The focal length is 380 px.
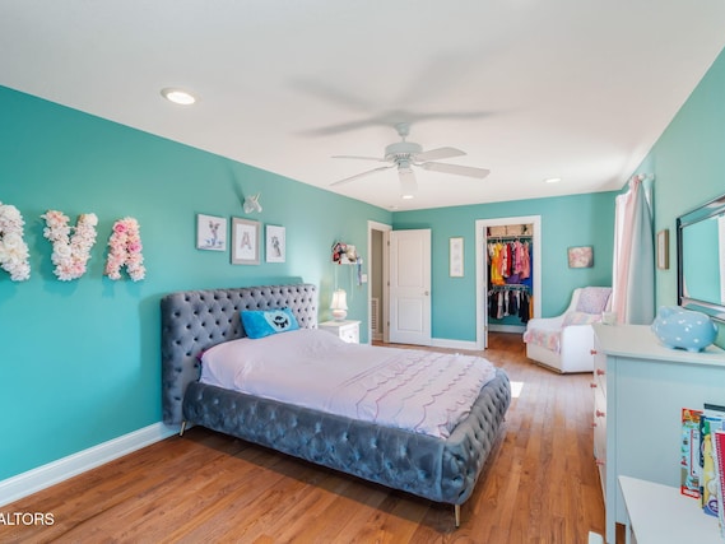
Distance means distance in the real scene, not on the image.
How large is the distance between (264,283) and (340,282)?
5.02ft

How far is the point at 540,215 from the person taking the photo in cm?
572

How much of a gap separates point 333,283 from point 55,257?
3255mm

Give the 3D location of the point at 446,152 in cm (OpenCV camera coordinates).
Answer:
(54, -78, 249)

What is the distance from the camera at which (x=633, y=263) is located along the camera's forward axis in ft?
10.6

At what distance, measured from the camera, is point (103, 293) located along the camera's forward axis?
261 centimetres

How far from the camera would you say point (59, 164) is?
2.38 m

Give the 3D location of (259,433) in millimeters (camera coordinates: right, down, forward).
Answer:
(-721, 1123, 2594)

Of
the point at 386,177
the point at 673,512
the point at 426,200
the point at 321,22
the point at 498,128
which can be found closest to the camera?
the point at 673,512

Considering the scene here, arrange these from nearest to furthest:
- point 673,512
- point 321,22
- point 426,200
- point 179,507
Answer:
point 673,512 → point 321,22 → point 179,507 → point 426,200

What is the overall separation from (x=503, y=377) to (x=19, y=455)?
3.36 meters

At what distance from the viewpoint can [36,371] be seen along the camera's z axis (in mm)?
2266

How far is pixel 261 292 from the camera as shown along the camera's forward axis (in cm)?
375

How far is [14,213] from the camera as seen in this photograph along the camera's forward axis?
6.81 feet

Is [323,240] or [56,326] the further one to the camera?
[323,240]

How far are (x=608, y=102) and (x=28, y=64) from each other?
337 centimetres

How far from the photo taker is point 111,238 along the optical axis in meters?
2.59

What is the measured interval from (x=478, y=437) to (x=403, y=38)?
212 centimetres

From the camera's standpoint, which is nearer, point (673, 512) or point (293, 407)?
point (673, 512)

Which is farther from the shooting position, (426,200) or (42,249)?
(426,200)

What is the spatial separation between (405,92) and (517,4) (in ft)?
2.64

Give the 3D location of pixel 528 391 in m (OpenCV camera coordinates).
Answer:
(1.79, 1.30, 4.18)

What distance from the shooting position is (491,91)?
228cm
